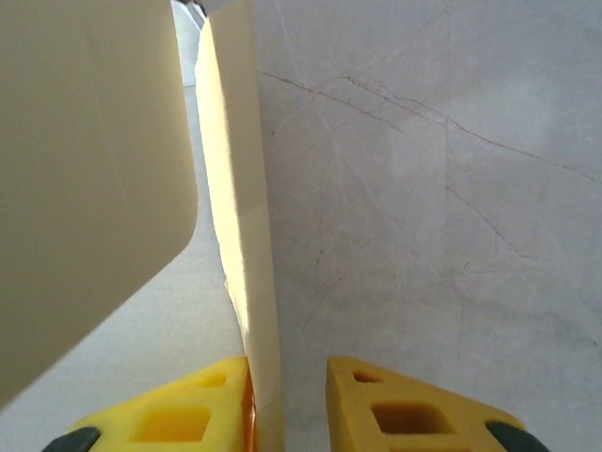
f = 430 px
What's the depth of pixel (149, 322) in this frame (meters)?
The depth is 0.120 m.

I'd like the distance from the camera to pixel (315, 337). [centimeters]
Around 11.7 cm.

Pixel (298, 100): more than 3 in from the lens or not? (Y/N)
Y

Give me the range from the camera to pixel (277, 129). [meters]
Roughly 0.117 m from the viewpoint.

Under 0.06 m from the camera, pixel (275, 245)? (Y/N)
N

